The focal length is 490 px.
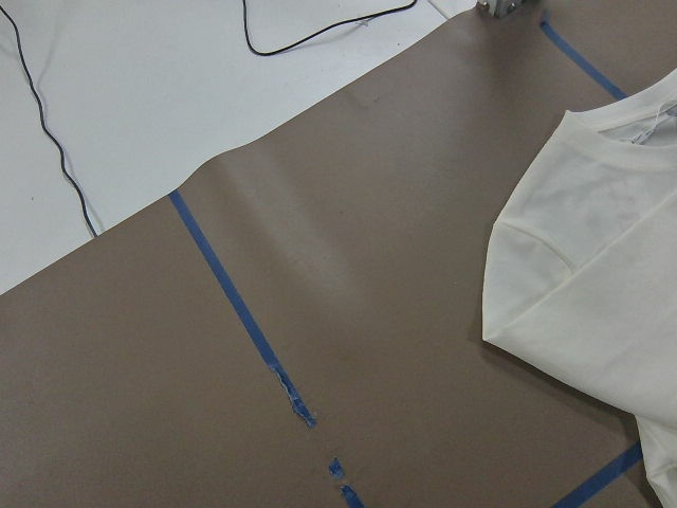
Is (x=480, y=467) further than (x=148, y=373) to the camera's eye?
No

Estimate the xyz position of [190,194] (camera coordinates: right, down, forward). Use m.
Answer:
(-0.141, -0.060, 0.469)

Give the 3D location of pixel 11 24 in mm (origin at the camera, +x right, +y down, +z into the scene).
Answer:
(-496, -351, 738)

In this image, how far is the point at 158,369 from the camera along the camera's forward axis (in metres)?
0.41

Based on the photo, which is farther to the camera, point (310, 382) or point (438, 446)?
point (310, 382)

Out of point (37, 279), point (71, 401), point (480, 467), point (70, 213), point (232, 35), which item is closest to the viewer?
point (480, 467)

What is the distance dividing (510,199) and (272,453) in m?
0.29

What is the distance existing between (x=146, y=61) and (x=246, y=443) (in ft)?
1.79

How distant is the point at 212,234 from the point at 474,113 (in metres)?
0.27

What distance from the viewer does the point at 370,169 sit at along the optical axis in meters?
0.46

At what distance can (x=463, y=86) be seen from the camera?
1.572 ft

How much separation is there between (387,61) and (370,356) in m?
0.30

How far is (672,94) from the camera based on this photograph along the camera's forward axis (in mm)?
447

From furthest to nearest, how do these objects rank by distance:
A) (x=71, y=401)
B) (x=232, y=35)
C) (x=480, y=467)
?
(x=232, y=35)
(x=71, y=401)
(x=480, y=467)

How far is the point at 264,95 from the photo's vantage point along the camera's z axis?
633 mm

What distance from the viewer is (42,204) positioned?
61.1cm

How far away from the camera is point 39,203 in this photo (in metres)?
0.61

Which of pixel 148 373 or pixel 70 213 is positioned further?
pixel 70 213

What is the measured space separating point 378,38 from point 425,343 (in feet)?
1.44

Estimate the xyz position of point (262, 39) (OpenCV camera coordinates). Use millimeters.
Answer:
(-104, -296, 671)

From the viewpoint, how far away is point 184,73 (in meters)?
0.66

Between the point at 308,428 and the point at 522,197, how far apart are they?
264 millimetres

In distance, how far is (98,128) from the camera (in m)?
0.65
